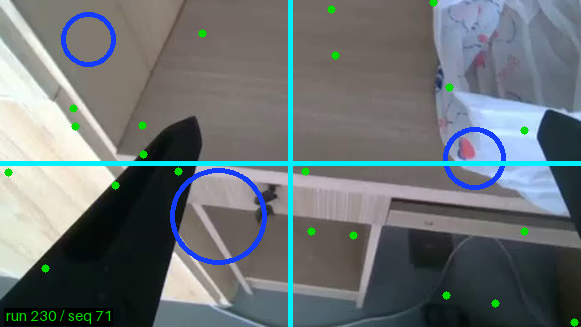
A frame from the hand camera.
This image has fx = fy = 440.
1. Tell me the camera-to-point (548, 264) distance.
1113 millimetres.
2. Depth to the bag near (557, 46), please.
551 millimetres.
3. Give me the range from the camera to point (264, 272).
1048 millimetres.
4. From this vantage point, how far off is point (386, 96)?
545 millimetres.
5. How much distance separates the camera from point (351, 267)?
1040 millimetres.
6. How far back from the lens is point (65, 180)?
575 millimetres.
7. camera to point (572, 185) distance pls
106 millimetres.
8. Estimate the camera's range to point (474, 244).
1160 millimetres.
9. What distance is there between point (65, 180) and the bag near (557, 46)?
646 millimetres.
